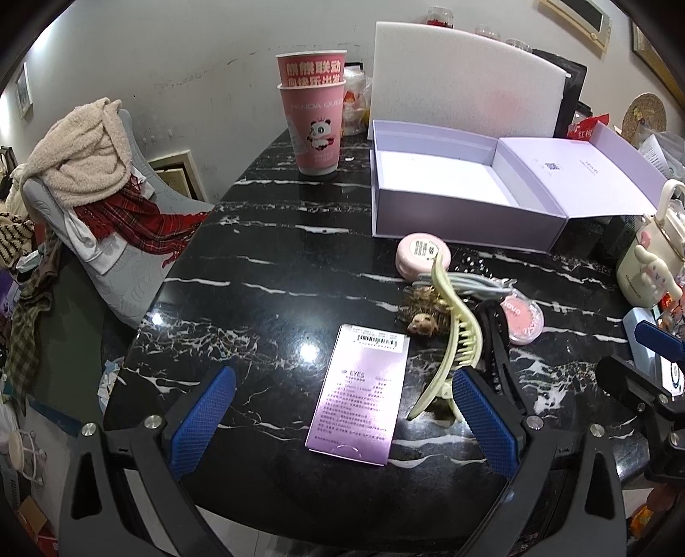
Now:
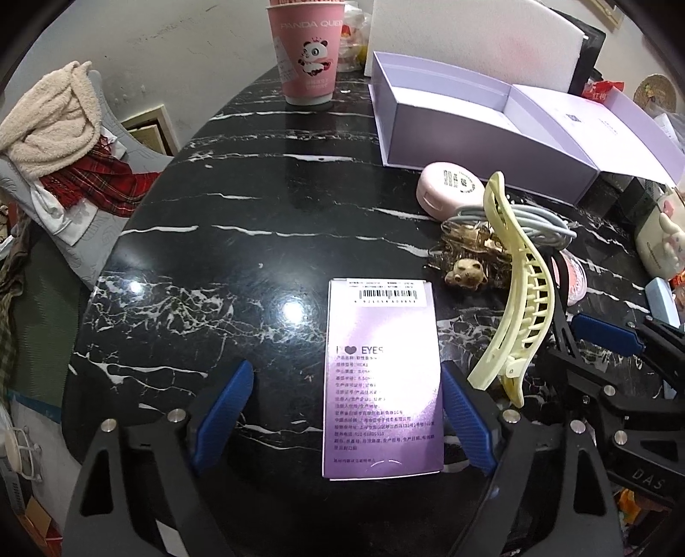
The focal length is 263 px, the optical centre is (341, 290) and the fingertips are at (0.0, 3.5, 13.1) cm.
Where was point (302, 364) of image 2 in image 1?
[302, 384]
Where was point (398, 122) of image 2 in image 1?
[381, 203]
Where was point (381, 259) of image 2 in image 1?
[362, 314]
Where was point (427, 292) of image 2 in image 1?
[405, 338]
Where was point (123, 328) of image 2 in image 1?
[171, 353]
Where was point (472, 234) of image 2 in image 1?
[426, 295]
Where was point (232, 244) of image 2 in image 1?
[256, 299]
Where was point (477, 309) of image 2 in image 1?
[433, 350]
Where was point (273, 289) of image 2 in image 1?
[285, 333]
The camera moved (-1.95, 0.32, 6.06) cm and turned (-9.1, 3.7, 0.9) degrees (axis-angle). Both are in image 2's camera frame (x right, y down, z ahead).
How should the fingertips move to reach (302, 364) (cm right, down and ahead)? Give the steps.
Same point in image 1: (302, 384)
Lens distortion: too large to triangulate
Estimated depth ≈ 12.0 cm
Right of the camera = (x − centre x) × depth ÷ focal length = (302 − 341) × 12.0 ÷ 263 = -1.8 cm
Down from the camera = (y − centre y) × depth ÷ focal length = (364 − 290) × 12.0 ÷ 263 = 3.4 cm
From the fingertips = (right, down, depth) − fingertips = (-1.8, 3.4, 12.0) − (0.0, 3.5, 13.1) = (-1.8, -0.1, -1.1) cm
Would closing now pinch that exact spot? yes
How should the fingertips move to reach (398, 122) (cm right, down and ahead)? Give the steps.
Same point in image 1: (381, 203)
Lens distortion: too large to triangulate
Estimated depth ≈ 15.5 cm
Right of the camera ≈ 4.0 cm
Down from the camera ≈ -11.8 cm
From the fingertips = (right, down, depth) − fingertips = (4.0, -11.8, 15.5) − (0.0, 3.5, 13.1) = (4.0, -15.3, 2.4) cm
Would closing now pinch that exact spot? no
